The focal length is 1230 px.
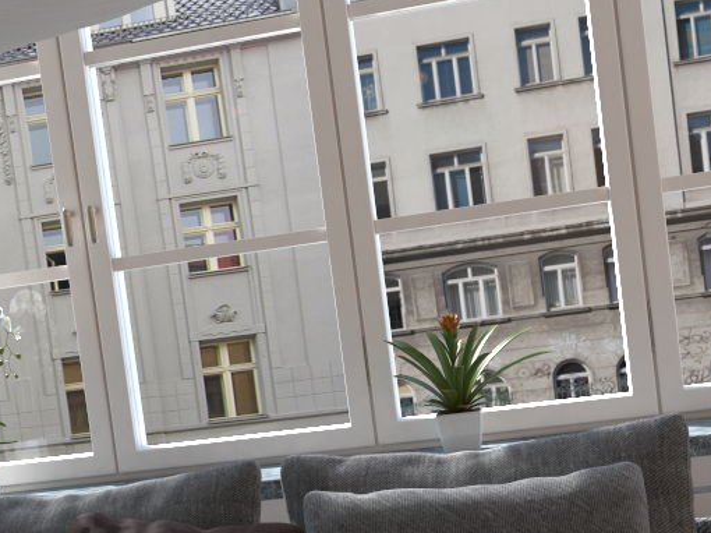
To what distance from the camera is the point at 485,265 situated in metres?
58.4

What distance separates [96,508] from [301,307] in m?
57.3

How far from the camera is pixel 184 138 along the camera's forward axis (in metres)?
61.0

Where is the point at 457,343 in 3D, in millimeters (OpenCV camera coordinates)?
(241, 183, 2922)

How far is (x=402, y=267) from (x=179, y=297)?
11156 mm

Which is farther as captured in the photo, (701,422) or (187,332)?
(187,332)

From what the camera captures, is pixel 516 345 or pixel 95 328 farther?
pixel 516 345

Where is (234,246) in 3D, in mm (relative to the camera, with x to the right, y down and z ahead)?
(-307, -51, 3149)

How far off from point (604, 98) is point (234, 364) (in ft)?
190

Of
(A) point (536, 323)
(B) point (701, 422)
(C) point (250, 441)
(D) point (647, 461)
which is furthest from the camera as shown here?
(A) point (536, 323)

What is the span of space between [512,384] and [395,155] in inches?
480

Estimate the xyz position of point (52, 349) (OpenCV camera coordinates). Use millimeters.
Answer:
(-15399, 4169, 61786)

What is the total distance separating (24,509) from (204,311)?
192ft

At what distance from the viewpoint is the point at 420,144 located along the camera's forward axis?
59403mm

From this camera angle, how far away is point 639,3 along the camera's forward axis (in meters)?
3.02

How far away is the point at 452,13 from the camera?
5869 cm

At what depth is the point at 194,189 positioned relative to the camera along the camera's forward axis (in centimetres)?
6097

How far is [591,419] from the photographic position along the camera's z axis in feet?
9.87

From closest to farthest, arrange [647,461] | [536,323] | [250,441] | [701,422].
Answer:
1. [647,461]
2. [701,422]
3. [250,441]
4. [536,323]

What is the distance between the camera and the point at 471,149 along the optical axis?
192 feet

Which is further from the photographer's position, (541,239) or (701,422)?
(541,239)

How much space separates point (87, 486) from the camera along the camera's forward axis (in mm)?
3124

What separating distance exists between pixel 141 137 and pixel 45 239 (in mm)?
7135
